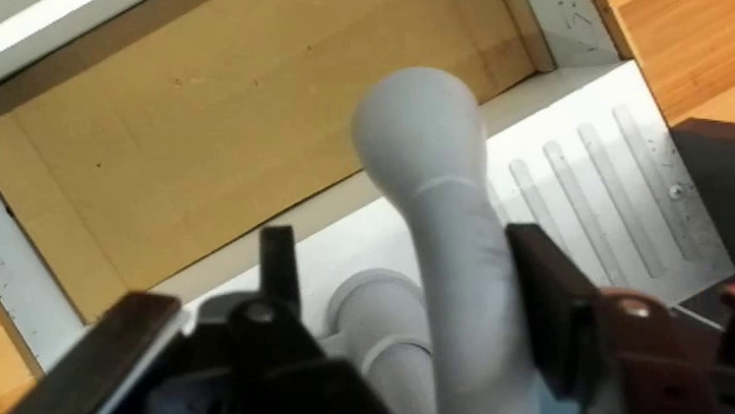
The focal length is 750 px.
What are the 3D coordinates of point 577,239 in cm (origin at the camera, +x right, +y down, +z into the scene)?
(10.3, 1.6, 38.5)

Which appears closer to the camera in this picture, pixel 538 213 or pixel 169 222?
pixel 538 213

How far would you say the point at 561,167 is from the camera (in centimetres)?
37.8

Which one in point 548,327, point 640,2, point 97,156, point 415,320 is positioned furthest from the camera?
point 97,156

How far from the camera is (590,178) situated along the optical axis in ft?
1.252

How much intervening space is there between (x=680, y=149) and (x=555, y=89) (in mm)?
67

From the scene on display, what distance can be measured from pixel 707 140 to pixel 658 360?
0.275 meters

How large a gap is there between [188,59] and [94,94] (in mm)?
59

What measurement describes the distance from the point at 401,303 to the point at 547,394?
18.7 centimetres

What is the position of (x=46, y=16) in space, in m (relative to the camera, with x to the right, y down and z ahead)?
(-0.156, -0.092, 0.345)

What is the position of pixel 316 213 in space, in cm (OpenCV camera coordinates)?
(-2.9, 0.3, 41.3)

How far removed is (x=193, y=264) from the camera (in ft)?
1.473

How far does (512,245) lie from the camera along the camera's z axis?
0.542ft

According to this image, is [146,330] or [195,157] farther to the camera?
[195,157]

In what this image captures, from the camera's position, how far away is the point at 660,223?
15.33 inches

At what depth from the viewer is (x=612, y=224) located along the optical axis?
1.268ft

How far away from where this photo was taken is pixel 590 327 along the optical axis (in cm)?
13.3

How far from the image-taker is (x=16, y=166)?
1.372 ft

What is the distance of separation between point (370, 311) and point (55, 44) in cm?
23.2

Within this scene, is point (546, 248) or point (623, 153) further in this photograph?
point (623, 153)

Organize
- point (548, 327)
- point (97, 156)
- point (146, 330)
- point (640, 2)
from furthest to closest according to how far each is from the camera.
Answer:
1. point (97, 156)
2. point (640, 2)
3. point (548, 327)
4. point (146, 330)

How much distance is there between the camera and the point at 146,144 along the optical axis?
0.434 meters

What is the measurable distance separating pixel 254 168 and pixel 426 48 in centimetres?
12.7
